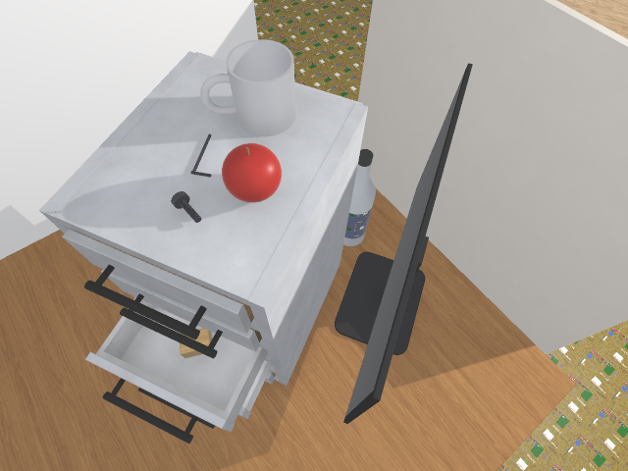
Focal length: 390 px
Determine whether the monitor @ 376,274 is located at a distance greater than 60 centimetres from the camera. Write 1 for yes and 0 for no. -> 1
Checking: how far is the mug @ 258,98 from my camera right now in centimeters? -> 43.6 centimetres
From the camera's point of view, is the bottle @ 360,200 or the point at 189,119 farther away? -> the bottle @ 360,200
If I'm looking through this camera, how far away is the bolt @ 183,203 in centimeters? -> 42.0 centimetres
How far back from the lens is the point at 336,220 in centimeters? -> 61.8 centimetres
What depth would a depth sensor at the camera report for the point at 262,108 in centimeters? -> 44.9 centimetres
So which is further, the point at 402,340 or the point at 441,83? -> the point at 441,83
